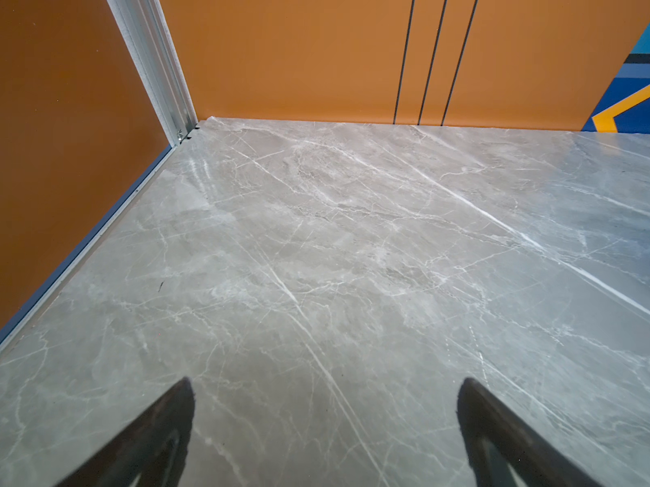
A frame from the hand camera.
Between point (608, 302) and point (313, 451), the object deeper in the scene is point (608, 302).
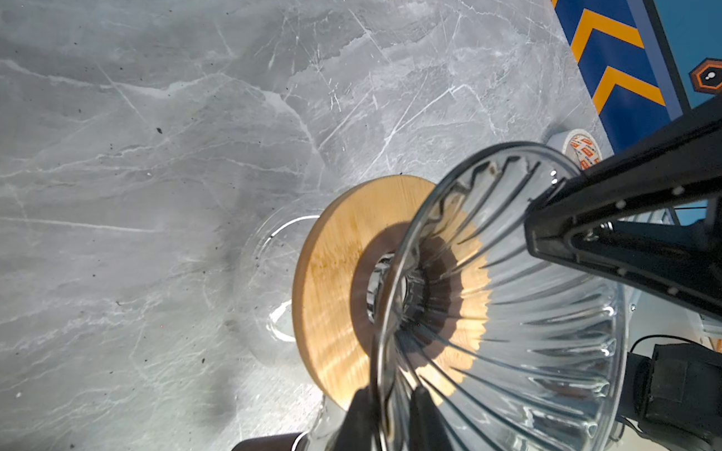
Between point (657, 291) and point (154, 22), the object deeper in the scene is point (154, 22).
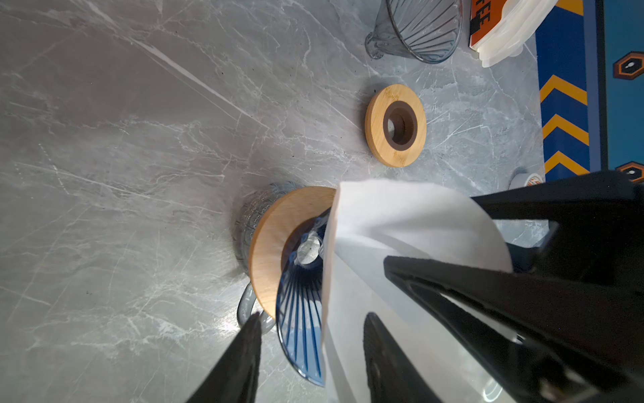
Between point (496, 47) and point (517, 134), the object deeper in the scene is point (517, 134).
